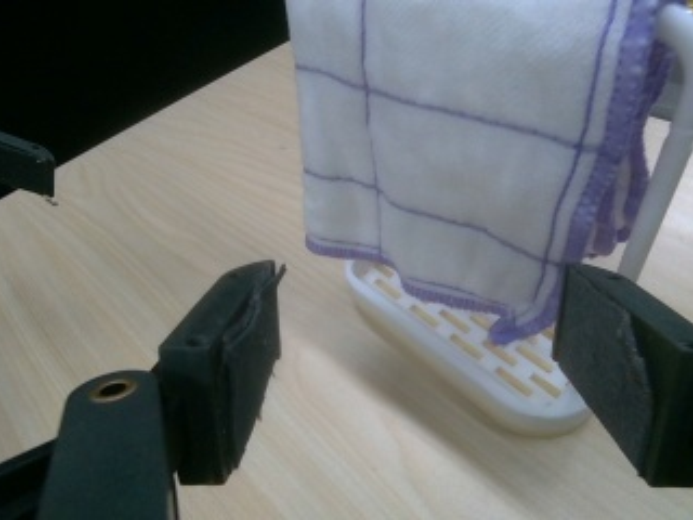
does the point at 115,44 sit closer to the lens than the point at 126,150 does nope
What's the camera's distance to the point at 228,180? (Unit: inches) around 16.9 inches
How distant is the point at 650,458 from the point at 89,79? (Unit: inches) around 45.1 inches
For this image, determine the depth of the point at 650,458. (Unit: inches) around 2.8 inches
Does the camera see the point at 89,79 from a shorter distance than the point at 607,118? nope
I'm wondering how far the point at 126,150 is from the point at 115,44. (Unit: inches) around 25.6 inches
